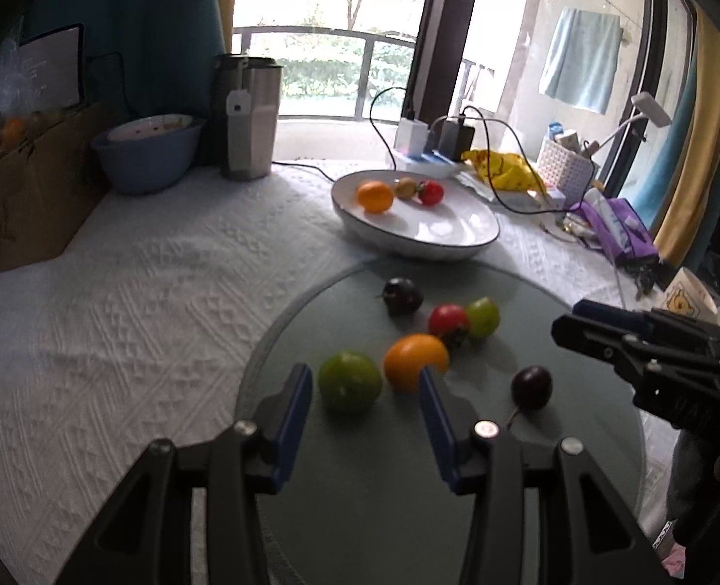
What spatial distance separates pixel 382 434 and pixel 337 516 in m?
0.050

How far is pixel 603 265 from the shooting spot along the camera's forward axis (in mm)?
327

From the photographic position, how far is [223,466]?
6.0 centimetres

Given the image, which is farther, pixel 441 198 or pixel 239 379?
pixel 441 198

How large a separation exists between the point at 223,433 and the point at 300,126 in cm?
184.7

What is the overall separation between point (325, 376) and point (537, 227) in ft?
1.250

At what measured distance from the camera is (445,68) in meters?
0.405

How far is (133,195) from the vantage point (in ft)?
0.935

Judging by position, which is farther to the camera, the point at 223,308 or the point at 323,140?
the point at 323,140

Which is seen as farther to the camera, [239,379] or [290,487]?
[239,379]

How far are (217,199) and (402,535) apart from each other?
13.66 inches

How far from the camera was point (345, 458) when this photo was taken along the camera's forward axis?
13.0 cm

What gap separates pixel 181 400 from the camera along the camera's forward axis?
136 mm

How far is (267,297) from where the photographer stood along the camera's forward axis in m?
0.204

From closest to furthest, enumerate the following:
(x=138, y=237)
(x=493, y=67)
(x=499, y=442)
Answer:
1. (x=499, y=442)
2. (x=138, y=237)
3. (x=493, y=67)

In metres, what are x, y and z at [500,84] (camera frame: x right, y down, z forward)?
(1.029, -1.536, 1.600)

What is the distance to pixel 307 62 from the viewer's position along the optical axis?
1405mm

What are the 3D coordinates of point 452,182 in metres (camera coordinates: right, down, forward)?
(0.146, -0.175, 0.431)

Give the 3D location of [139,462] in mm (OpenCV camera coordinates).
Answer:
(-61, 46, 54)

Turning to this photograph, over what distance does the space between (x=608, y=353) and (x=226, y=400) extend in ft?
0.662

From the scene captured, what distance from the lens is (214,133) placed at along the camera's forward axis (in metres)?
0.320

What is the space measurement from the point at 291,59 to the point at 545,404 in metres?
1.997

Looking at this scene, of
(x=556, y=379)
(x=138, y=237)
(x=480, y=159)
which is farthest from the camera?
(x=480, y=159)
